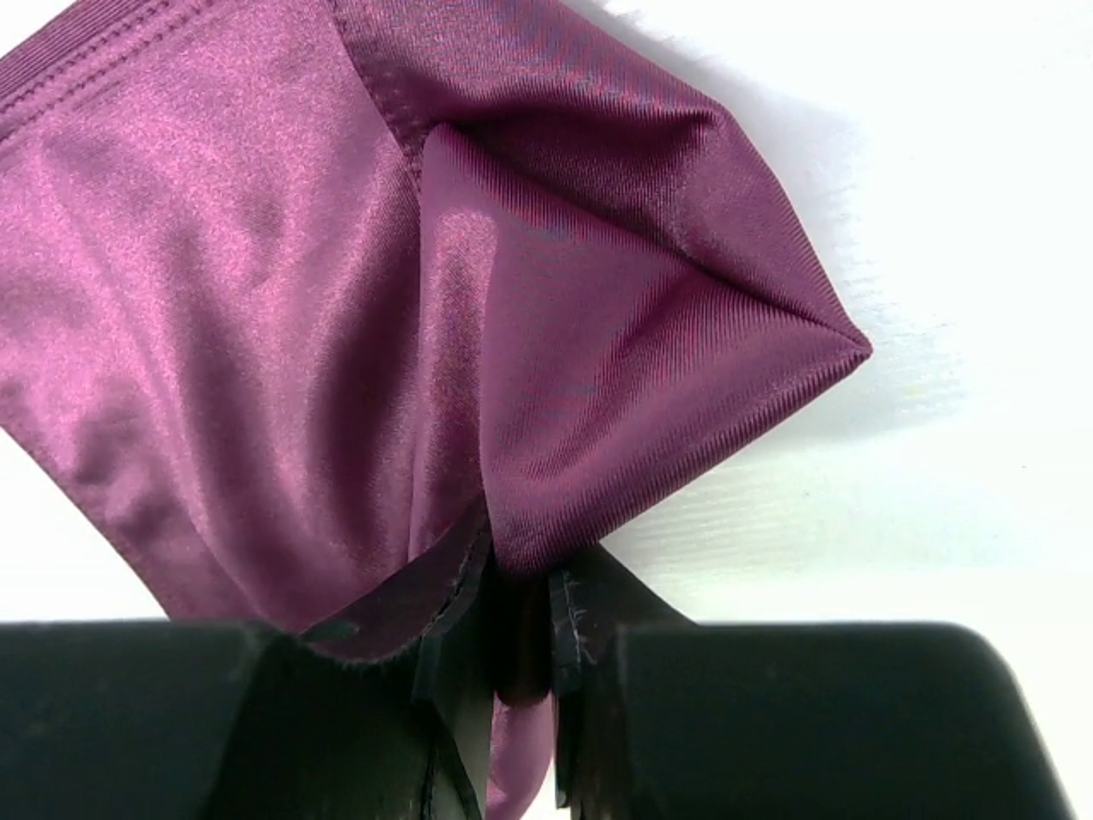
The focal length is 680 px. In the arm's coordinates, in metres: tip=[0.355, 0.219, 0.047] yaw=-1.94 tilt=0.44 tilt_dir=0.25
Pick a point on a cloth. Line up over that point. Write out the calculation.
Cloth: at (359, 269)
Going straight down, the gripper lands at: (548, 457)
Offset right in the picture ≈ -0.040 m
Offset up in the picture ≈ 0.046 m
Picture right, in the arm's axes = (cos(yaw), sin(yaw)) = (cos(-1.94), sin(-1.94)) = (-0.361, -0.933)
Picture up, in the arm's axes = (-sin(yaw), cos(yaw)) = (0.933, -0.361)
Move = offset right * picture right + offset up * picture up = -0.040 * (-0.361, -0.933) + 0.046 * (0.933, -0.361) = (0.057, 0.021) m
Goal = tip + move = (0.355, 0.219) + (0.057, 0.021) = (0.412, 0.240) m
Length of the move = sqrt(0.057^2 + 0.021^2) = 0.061 m
Already lined up (within 0.02 m)? 0.061 >= 0.02, so no
